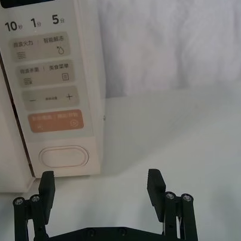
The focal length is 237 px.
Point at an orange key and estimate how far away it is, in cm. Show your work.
Position in the image: (54, 121)
Opposite edges: (29, 123), (83, 119)
Size in the image = √((83 − 29)² + (123 − 119)²) = 54 px
True size ≈ 5.8 cm
Depth = focal length × true size ÷ size in the image = 237 × 5.8 ÷ 54 = 25.5 cm
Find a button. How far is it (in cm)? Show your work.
Position in the image: (64, 157)
Opposite edges: (39, 158), (88, 154)
Size in the image = √((88 − 39)² + (158 − 154)²) = 49 px
True size ≈ 5.6 cm
Depth = focal length × true size ÷ size in the image = 237 × 5.6 ÷ 49 = 27.1 cm
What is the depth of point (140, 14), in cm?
53.7
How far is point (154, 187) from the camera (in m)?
0.154
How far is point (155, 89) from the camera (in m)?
0.593
